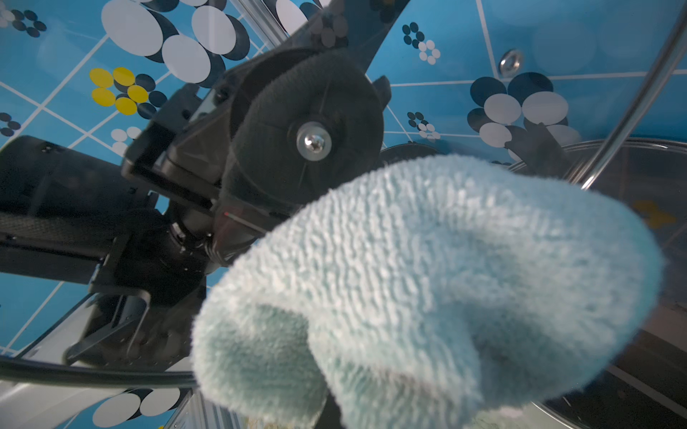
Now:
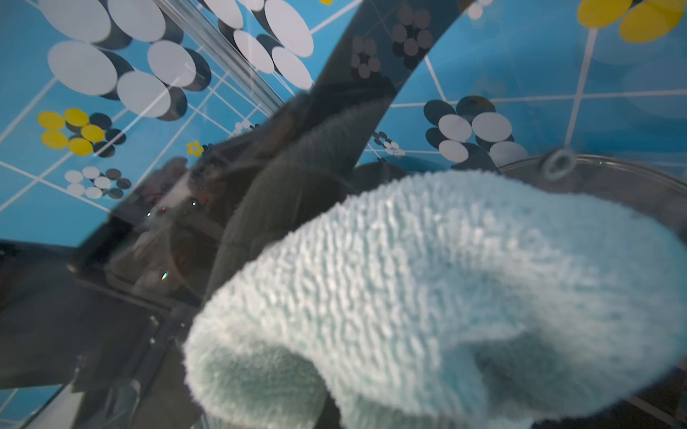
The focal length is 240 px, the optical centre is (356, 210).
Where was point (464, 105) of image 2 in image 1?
[518, 83]
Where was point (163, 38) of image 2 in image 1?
[207, 3]
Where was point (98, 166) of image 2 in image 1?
[141, 127]
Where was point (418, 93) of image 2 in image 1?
[465, 69]
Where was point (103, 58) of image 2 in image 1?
[151, 19]
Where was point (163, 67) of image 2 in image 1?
[206, 33]
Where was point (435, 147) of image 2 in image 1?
[475, 130]
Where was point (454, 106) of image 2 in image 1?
[506, 84]
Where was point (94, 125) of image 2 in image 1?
[139, 85]
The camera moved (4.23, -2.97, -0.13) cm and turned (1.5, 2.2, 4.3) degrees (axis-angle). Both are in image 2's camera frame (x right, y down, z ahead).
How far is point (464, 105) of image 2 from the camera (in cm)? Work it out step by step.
Same point in image 1: (518, 83)
Lens distortion: small, but non-square pixels can throw off triangulation
Depth by eye ≈ 34.2 cm
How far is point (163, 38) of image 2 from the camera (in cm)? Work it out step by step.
Same point in image 1: (207, 3)
Lens distortion: small, but non-square pixels can throw off triangulation
Depth by eye ≈ 48.7 cm
